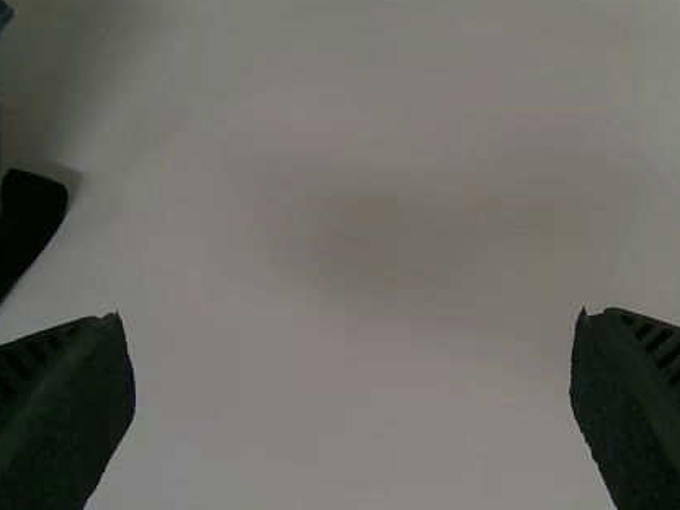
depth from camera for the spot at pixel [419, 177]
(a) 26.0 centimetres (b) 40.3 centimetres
a

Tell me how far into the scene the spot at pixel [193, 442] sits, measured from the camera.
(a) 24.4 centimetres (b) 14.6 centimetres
a

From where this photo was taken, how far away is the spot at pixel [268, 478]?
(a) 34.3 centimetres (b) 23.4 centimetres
b

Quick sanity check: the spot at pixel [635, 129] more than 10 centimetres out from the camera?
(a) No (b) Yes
b

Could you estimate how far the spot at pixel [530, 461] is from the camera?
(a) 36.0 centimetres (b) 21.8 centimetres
b

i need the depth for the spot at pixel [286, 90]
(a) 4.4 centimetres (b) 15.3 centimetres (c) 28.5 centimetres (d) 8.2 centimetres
c

